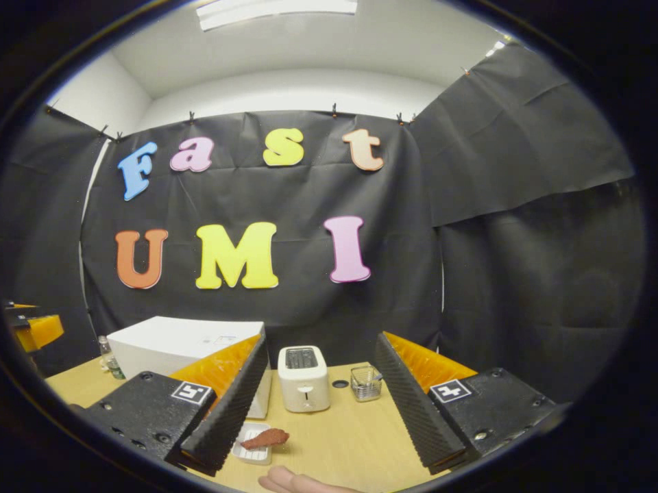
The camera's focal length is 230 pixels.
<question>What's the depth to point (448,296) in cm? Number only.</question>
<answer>84.7</answer>
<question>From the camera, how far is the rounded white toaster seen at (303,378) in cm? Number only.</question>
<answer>43.2</answer>
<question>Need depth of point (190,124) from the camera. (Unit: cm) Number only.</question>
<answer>85.2</answer>
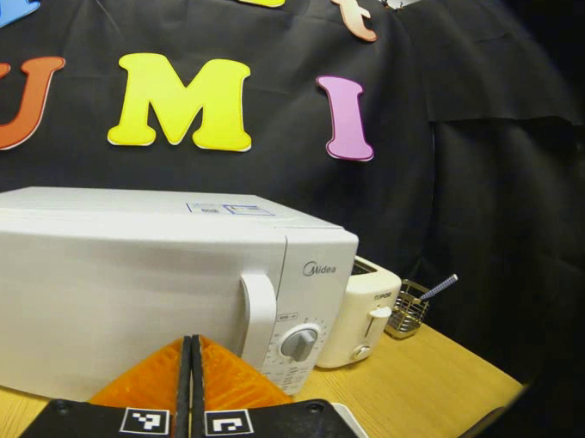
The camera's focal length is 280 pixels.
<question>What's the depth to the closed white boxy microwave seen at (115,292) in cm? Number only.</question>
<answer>14.1</answer>
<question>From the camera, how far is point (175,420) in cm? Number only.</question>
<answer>6.0</answer>
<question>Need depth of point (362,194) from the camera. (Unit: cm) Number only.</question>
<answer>77.2</answer>
